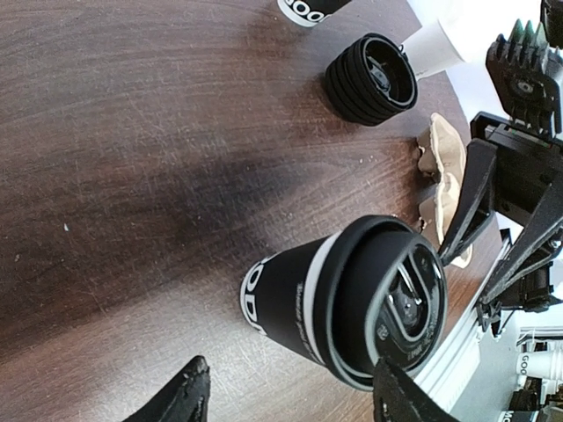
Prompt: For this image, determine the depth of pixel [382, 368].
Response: Pixel [382, 368] sits about 85 millimeters away.

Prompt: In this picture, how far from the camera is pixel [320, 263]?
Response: It's about 124 millimeters away.

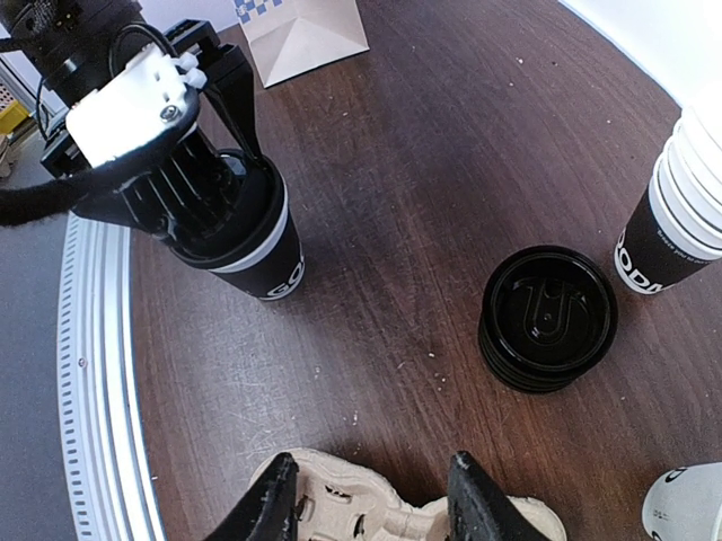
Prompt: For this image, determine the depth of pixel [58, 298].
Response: Pixel [58, 298] sits about 376 millimeters away.

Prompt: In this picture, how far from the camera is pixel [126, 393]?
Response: It's about 312 millimeters away.

